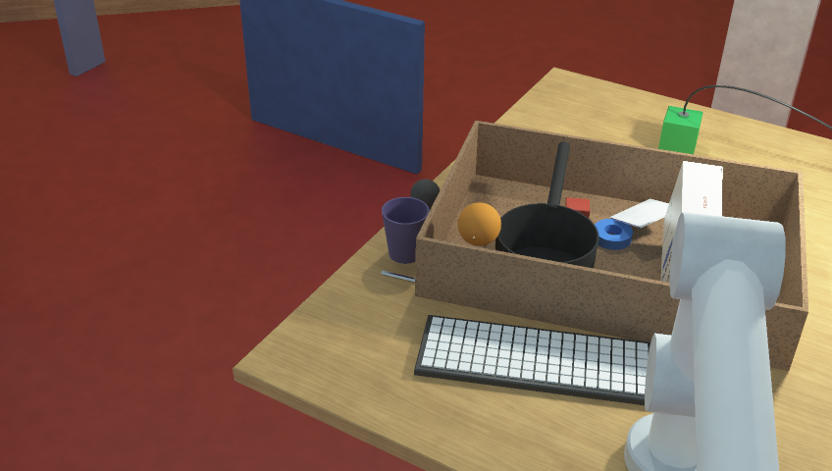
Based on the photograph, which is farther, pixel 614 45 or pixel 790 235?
pixel 614 45

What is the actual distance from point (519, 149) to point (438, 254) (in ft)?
1.300

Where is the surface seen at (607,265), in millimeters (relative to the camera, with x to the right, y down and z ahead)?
(335, 52, 1703)

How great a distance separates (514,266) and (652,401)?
1.247 ft

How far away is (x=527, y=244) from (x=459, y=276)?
0.202 metres

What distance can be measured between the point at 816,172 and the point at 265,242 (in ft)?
5.571

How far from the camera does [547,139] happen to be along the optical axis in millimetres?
1842

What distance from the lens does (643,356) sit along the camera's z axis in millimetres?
1498

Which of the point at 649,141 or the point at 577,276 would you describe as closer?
the point at 577,276

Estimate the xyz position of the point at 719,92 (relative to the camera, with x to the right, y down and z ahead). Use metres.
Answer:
(1.130, -0.531, 3.632)

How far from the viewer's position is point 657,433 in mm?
1293

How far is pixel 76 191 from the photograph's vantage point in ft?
10.784

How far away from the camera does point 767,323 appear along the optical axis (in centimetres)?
146.1

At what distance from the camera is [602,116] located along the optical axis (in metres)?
2.136

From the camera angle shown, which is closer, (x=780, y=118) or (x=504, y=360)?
(x=504, y=360)

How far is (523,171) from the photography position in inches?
74.69

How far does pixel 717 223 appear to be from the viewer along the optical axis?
110.2cm

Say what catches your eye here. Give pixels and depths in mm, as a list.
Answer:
- tile (643,213): 1763 mm
- keyboard (534,359): 1490 mm
